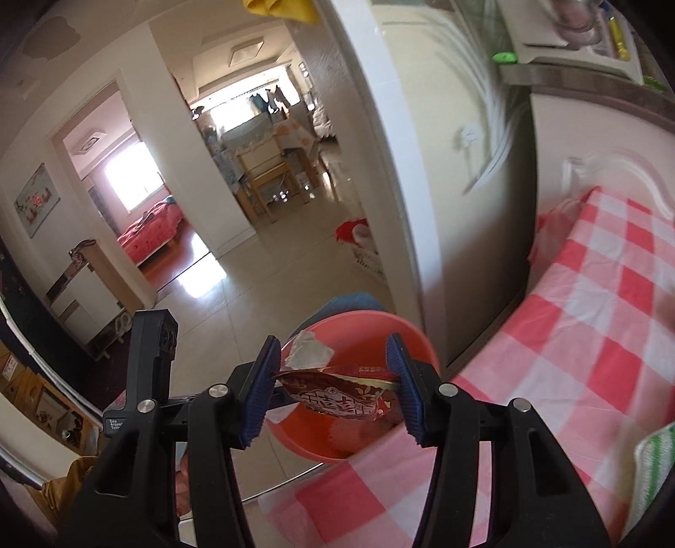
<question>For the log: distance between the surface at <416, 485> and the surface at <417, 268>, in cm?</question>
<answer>roughly 32.3 cm</answer>
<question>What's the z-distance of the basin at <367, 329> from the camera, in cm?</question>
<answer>roughly 37.5 cm</answer>
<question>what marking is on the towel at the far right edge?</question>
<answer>green and white stripes</answer>
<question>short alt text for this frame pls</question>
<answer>Gripper holding a wrapper over a bin</answer>
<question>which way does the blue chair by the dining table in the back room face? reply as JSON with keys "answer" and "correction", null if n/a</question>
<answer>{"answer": null, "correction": "the chair by the table is light wood, not blue"}</answer>
